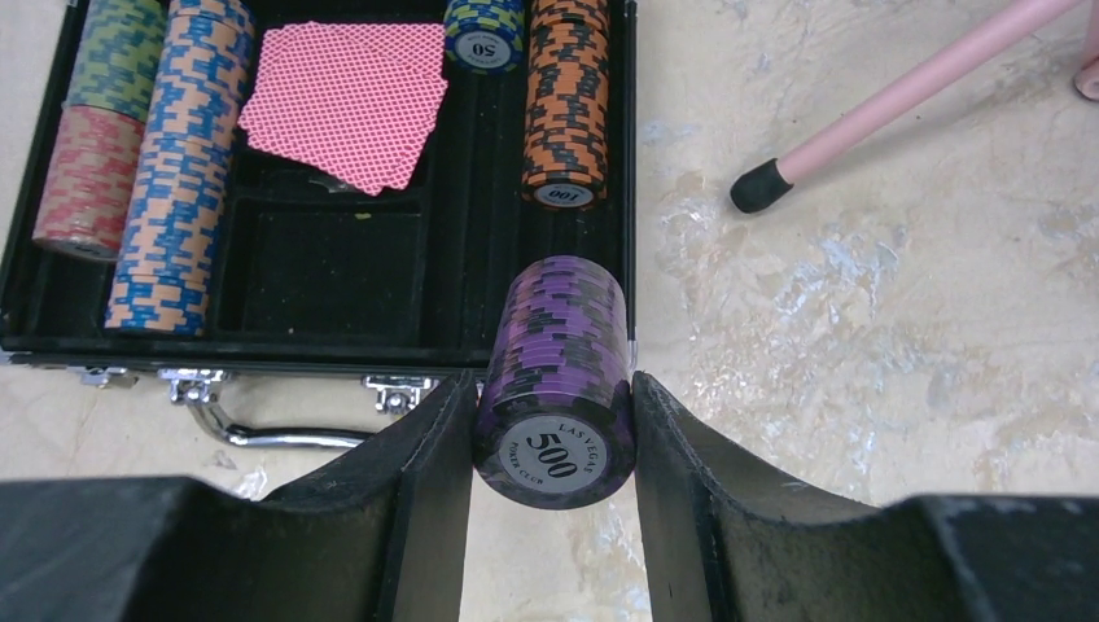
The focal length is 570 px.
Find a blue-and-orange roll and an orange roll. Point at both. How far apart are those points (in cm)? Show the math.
Blue-and-orange roll: at (175, 169), depth: about 26.0 cm
Orange roll: at (566, 104), depth: about 25.4 cm
Gap in the image plane: about 18.4 cm
Depth gap = 26.0 - 25.4 = 0.6 cm
Distance = sqrt(gap in the image plane^2 + depth gap^2) = sqrt(18.4^2 + 0.6^2) = 18.4 cm
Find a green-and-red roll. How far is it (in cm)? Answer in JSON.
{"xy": [99, 130], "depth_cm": 27.0}
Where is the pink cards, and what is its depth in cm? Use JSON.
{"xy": [347, 97], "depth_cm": 28.2}
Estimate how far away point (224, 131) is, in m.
0.276
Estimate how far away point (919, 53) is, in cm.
30.3
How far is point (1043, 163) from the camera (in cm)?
28.6
